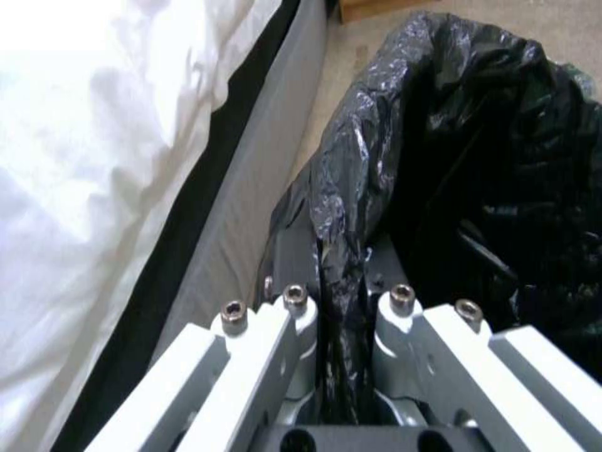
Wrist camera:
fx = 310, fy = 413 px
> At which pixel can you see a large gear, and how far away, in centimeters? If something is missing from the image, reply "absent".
absent
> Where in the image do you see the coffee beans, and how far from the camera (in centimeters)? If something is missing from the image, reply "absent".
absent
